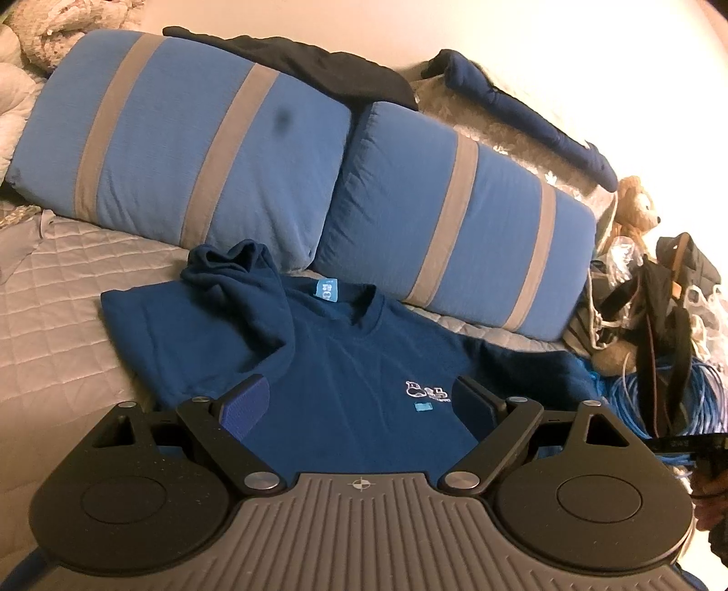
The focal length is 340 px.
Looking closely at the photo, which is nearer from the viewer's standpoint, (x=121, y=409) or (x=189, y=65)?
(x=121, y=409)

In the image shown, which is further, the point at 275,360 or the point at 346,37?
the point at 346,37

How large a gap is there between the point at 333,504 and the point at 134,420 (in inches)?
2.43

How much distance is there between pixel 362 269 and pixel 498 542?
1.572 ft

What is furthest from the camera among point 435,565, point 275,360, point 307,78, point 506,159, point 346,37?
point 346,37

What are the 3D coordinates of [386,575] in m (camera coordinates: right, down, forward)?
(0.004, 0.040, 0.037)

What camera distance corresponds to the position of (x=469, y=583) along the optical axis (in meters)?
0.034

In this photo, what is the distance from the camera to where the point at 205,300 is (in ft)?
1.102

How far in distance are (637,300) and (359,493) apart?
81.0 cm

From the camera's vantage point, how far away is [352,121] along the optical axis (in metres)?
0.487

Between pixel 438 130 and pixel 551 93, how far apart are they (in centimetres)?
53.8

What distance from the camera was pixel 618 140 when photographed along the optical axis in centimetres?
75.3

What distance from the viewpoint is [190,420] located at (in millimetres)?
80

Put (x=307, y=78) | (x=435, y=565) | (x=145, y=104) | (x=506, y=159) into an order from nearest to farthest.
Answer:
1. (x=435, y=565)
2. (x=145, y=104)
3. (x=307, y=78)
4. (x=506, y=159)

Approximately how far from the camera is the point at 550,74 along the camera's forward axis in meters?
0.657

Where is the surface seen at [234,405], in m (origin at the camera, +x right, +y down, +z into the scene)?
(-0.041, 0.033, 0.101)

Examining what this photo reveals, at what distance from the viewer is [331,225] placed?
0.495 meters

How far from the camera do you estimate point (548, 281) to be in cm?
58.6

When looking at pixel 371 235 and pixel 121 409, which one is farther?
pixel 371 235

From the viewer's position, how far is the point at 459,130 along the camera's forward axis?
584 mm

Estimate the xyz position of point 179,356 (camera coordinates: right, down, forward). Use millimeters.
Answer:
(-150, 43, 250)

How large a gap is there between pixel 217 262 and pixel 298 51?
386mm

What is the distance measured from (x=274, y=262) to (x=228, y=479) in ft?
1.424
